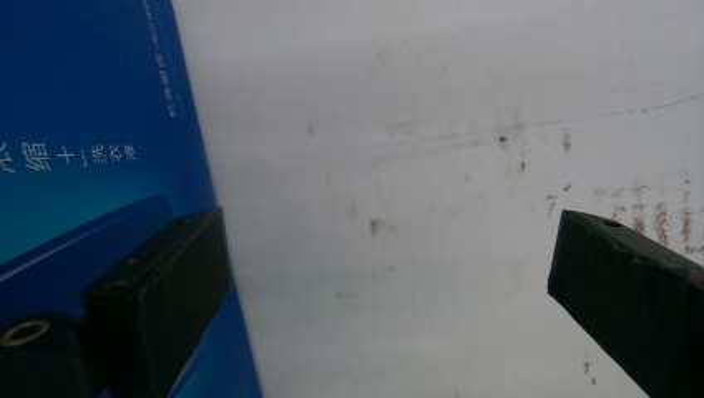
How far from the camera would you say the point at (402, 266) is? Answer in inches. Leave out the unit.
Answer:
7.5
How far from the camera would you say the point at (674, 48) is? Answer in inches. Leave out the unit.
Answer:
6.7
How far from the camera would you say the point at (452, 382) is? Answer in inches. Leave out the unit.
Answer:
8.1
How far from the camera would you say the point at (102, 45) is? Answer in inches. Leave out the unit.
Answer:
4.4
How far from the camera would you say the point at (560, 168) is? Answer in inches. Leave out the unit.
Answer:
7.1
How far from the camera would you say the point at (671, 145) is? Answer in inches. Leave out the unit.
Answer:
7.0
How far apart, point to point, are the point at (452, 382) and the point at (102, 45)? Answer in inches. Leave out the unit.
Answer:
8.9
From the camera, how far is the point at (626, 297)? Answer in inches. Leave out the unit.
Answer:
2.7
